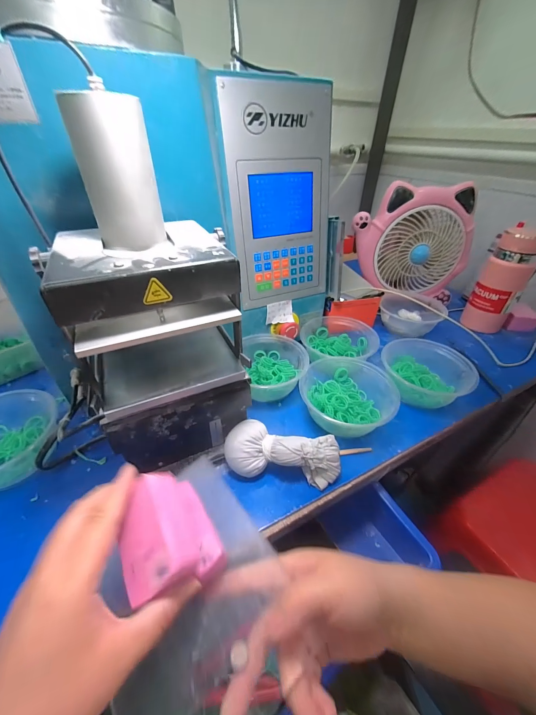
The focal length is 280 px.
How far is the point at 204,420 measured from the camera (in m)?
0.333

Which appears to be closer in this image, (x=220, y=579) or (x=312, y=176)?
(x=220, y=579)

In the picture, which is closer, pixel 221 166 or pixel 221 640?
pixel 221 640

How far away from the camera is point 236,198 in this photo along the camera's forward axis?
389mm

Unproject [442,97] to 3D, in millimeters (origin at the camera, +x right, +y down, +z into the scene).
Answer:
(424, -632, 682)

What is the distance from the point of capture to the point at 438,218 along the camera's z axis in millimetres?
570

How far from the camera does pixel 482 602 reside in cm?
22.1

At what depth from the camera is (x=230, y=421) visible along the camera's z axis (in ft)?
1.174

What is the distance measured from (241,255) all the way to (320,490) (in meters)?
0.342

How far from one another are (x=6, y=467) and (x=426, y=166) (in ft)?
3.559

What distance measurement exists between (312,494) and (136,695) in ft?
0.711

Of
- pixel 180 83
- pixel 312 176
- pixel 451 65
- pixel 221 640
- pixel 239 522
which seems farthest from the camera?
pixel 451 65

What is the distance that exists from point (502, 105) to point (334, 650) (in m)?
0.940

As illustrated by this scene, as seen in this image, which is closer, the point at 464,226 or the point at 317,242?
the point at 317,242

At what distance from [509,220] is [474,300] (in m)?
0.228

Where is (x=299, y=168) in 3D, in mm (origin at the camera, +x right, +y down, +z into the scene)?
(46, -277, 411)

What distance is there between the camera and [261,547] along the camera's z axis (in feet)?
0.757

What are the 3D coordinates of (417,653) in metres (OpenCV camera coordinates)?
(0.109, 0.216, 0.205)

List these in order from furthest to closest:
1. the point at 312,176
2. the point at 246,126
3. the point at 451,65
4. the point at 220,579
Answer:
the point at 451,65, the point at 312,176, the point at 246,126, the point at 220,579

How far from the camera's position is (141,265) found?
0.698 ft

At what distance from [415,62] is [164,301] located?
0.964 m

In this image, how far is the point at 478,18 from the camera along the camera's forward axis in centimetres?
58.4

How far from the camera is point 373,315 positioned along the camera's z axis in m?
0.600
